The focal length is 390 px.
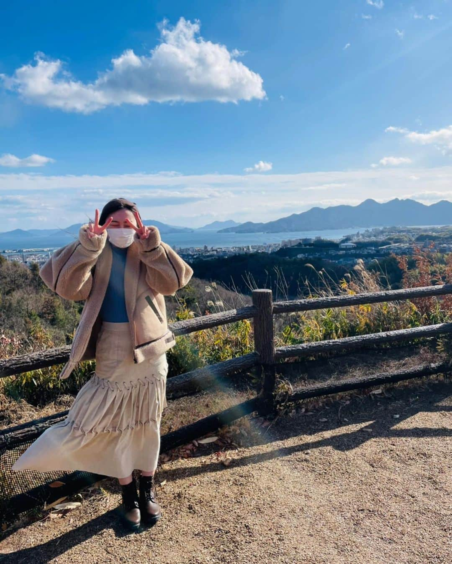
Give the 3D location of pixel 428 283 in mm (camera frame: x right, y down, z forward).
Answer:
(2922, 15, 5668)

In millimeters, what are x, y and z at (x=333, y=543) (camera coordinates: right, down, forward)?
(574, 1396, 2094)

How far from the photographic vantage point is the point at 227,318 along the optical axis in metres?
3.29

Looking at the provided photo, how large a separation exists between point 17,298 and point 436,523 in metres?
15.5

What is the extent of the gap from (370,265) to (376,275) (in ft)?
7.56

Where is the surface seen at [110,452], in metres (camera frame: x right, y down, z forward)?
(-0.63, 0.94, 2.16)

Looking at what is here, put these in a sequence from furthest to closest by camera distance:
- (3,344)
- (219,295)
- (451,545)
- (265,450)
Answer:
(219,295), (3,344), (265,450), (451,545)

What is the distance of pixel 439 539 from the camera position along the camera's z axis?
2086mm

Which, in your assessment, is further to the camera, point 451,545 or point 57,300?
point 57,300

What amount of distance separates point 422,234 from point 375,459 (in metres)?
12.7

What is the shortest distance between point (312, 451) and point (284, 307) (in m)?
1.20

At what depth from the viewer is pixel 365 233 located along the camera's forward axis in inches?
961

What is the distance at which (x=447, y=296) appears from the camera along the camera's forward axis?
5.32 m

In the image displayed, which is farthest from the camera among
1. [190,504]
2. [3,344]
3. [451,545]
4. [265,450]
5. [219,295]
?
[219,295]

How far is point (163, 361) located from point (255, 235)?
122ft

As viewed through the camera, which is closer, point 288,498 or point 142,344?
point 142,344

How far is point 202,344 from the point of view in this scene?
14.7 feet

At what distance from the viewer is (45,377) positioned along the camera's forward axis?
4.07 meters

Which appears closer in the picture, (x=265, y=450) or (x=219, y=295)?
(x=265, y=450)

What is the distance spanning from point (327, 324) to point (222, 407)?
221 centimetres

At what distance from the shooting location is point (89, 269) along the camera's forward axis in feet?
6.34

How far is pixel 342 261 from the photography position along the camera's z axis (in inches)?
459

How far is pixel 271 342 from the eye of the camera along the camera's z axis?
136 inches
